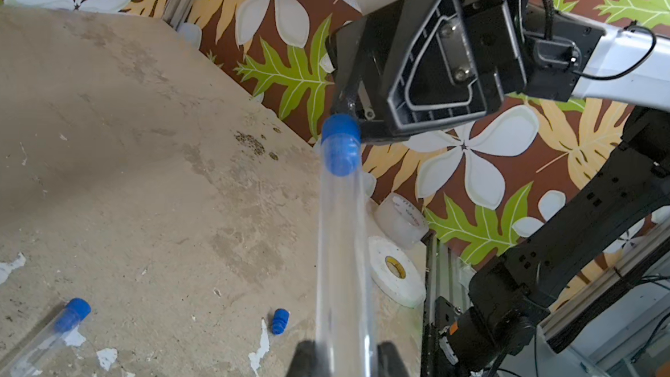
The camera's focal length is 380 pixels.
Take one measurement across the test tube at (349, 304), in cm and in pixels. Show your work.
Physical size ≈ 1.3 cm
Endpoints: (316, 304), (370, 304)
Size in the image = 370 - 316 = 54 px
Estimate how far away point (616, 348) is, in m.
0.805
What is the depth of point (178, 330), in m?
0.328
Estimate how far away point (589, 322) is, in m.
0.758
